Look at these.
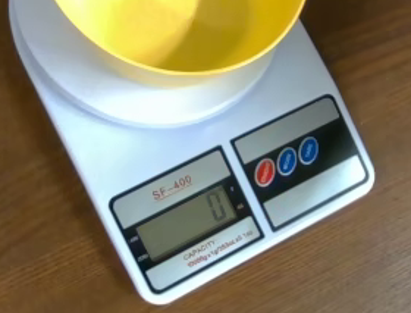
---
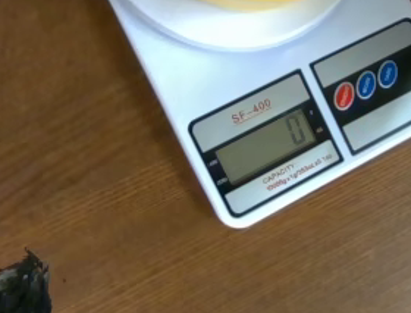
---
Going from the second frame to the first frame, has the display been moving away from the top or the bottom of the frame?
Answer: the top
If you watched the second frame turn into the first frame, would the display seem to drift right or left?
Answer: left
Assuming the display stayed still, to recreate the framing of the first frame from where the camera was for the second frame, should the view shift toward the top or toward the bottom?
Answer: toward the top
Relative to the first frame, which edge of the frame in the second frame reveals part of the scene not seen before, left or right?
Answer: left
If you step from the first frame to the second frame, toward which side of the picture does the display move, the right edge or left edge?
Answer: right edge
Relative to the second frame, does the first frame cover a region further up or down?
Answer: up
